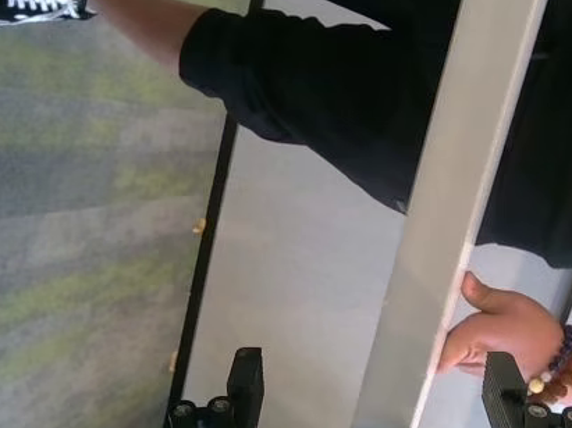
Compute the depth of the surface at (x=11, y=77) in camera coordinates.
[1] 0.93 m
[2] 1.58 m
[3] 0.33 m
[4] 0.55 m
Answer:
1
What's the range from the camera to the surface at (x=151, y=273)?
[1] 0.77 m
[2] 1.46 m
Answer:
2
What's the distance from my viewpoint to the surface at (x=52, y=4)?
[1] 0.87 m
[2] 1.40 m
[3] 2.27 m
Answer:
1
Judging by depth only, is the surface at (x=219, y=164) nearer to the viewer than the surface at (x=42, y=236)?
[1] Yes
[2] No
Answer:
2
What's the range from the camera to the surface at (x=139, y=306)?
[1] 0.97 m
[2] 0.64 m
[3] 1.46 m
Answer:
3
Let me know the depth of the surface at (x=253, y=338).
[1] 1.60 m
[2] 2.62 m
[3] 0.98 m
[4] 0.60 m
Answer:
1
Distance between the surface at (x=11, y=77) and the surface at (x=139, y=306) please
[1] 0.70 m
[2] 1.09 m
[3] 0.45 m
[4] 1.71 m
Answer:
1
How far off is the surface at (x=42, y=236) from the surface at (x=151, y=273)?
[1] 0.40 m
[2] 0.60 m
Answer:
1
